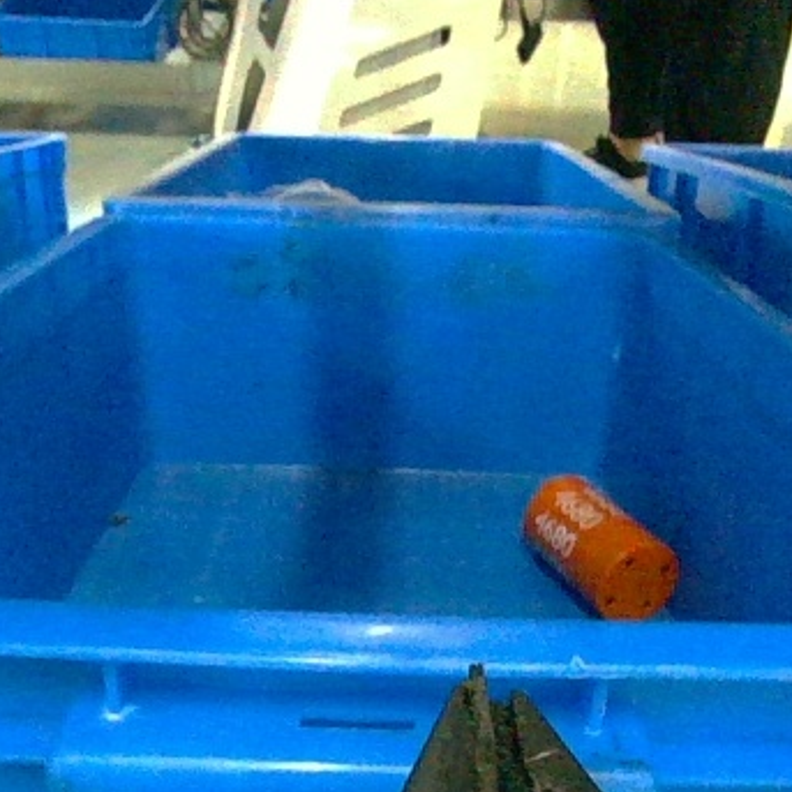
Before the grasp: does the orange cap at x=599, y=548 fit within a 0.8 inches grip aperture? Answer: no
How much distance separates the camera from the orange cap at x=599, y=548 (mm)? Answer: Close to 439 millimetres.
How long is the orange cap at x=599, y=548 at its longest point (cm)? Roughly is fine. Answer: I make the orange cap at x=599, y=548 about 9 centimetres.
